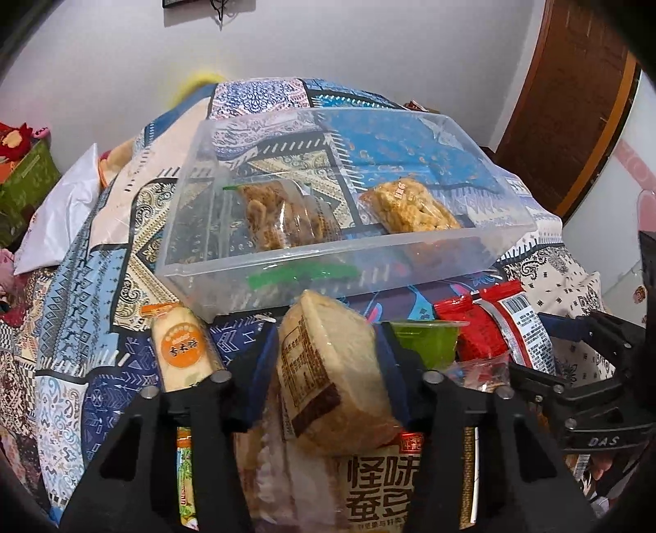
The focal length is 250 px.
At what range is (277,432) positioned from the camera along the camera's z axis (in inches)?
3.66

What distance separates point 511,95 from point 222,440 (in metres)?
2.307

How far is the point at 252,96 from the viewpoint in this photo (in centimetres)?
33.3

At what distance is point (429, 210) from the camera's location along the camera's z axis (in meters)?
0.188

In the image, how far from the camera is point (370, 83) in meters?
1.096

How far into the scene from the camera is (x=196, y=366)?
4.80 inches

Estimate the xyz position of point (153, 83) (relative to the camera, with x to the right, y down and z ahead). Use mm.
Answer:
(-808, -837, 718)

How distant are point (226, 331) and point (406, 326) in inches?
4.75

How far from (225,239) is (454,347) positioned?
0.195 metres

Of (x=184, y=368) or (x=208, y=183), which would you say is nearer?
(x=184, y=368)

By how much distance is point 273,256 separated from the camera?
0.118m

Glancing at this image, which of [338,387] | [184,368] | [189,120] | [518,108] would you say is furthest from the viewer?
[518,108]

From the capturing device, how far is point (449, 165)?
246 mm

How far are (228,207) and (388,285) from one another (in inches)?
6.44

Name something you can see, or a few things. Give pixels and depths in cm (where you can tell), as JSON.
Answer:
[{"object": "pale wrapped cake", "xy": [328, 377], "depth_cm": 8.6}, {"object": "clear plastic bin", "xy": [328, 263]}]

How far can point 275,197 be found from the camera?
0.585ft

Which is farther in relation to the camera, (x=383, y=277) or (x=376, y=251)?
(x=383, y=277)

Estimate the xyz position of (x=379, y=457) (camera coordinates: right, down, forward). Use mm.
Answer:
(25, 97, 98)
